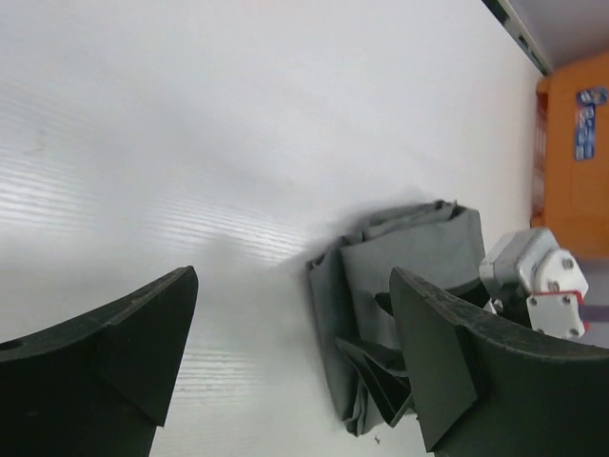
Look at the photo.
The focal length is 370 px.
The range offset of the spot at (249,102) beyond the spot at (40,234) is 0.09 m.
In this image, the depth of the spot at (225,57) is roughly 0.29 m.
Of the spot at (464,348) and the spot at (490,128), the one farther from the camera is the spot at (490,128).
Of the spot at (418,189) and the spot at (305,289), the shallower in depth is the spot at (305,289).
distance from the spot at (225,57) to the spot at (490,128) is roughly 0.44 m
